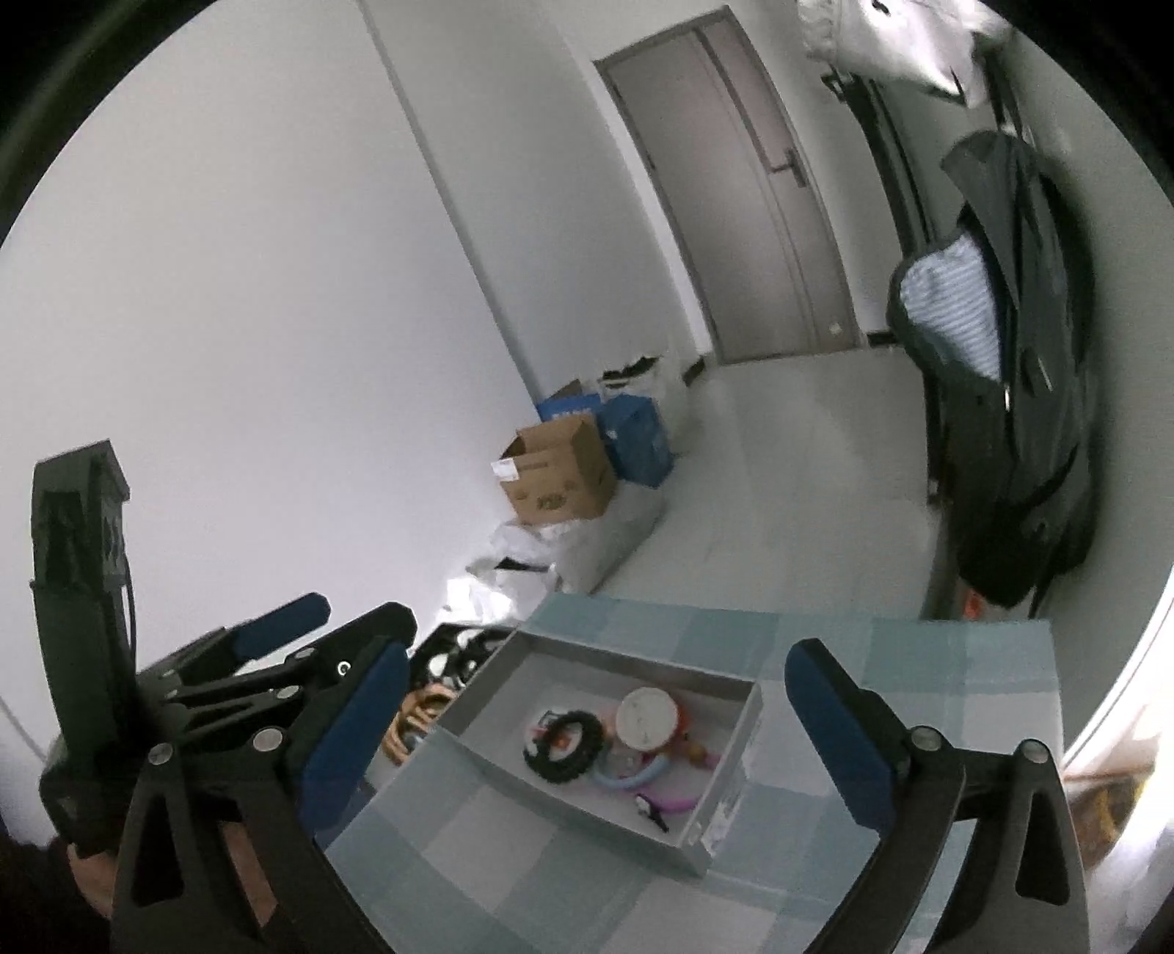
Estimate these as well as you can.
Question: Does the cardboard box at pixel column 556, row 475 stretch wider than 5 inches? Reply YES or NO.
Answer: YES.

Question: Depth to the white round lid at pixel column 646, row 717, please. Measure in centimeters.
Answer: Roughly 25 centimeters from the viewpoint.

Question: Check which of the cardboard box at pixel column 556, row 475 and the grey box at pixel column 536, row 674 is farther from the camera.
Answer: The cardboard box is the farther one.

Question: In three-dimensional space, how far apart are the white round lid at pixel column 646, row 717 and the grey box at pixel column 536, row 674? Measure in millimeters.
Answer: It's about 108 millimeters.

